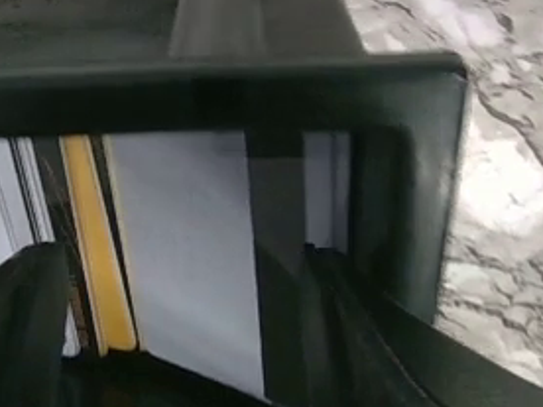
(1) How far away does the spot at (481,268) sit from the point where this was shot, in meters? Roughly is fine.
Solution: around 0.22 meters
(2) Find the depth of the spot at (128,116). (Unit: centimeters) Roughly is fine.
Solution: around 11 centimeters
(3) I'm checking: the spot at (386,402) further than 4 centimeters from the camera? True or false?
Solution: true
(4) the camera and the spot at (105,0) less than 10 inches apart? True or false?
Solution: true
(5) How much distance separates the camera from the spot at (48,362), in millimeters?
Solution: around 133 millimeters
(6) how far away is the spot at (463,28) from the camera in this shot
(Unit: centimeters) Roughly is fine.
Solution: around 18 centimeters
